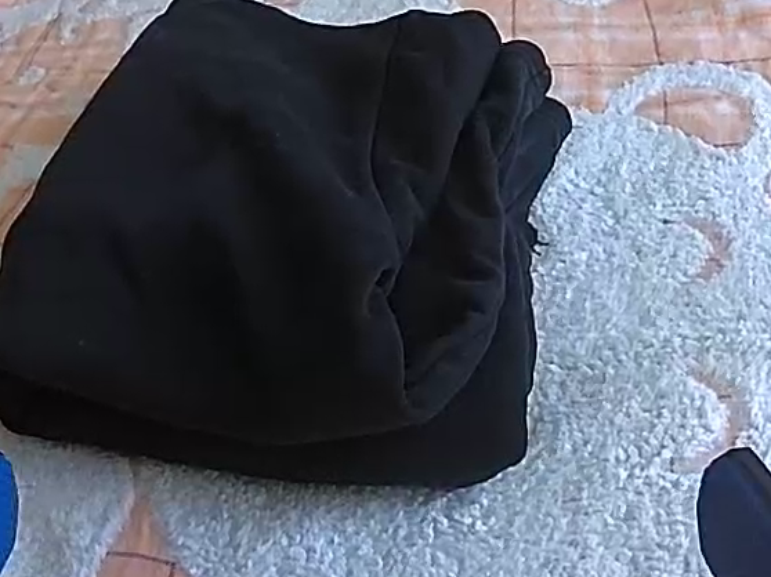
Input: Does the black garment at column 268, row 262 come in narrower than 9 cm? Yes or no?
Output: no
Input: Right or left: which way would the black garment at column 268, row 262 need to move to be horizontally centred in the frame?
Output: right
